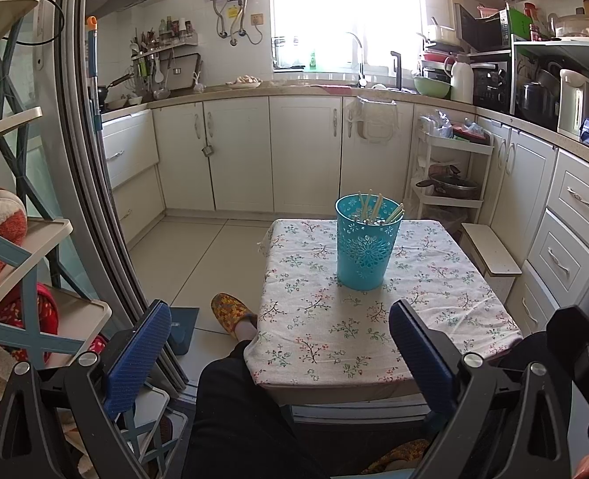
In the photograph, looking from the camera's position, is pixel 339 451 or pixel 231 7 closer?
pixel 339 451

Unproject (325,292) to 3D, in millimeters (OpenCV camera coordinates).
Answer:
(62, 105, 523)

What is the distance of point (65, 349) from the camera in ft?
0.811

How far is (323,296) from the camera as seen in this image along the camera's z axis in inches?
20.15

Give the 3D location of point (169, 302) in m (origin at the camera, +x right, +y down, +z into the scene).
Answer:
(-0.530, 0.274, 1.050)

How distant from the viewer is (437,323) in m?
0.430

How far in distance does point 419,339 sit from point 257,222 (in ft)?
5.126

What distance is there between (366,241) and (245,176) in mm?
1147

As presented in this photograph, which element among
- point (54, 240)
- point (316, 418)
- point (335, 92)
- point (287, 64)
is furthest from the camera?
point (287, 64)

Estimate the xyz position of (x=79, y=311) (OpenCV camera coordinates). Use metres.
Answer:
(-0.361, 0.129, 0.340)

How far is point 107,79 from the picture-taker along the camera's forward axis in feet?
4.490

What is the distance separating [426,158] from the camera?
1083 mm

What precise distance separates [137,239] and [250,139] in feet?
2.854

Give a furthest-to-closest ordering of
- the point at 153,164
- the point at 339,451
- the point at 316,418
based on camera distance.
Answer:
1. the point at 153,164
2. the point at 316,418
3. the point at 339,451

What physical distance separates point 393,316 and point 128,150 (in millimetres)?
1456

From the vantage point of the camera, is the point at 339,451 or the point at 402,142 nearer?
the point at 339,451

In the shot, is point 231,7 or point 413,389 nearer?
point 413,389

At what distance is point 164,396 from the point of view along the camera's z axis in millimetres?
579

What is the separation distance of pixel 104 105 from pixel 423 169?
1.718 m

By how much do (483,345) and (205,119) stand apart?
4.912 feet

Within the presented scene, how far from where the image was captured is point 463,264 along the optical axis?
1.873ft

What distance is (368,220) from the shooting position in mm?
526

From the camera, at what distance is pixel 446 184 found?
1089 mm
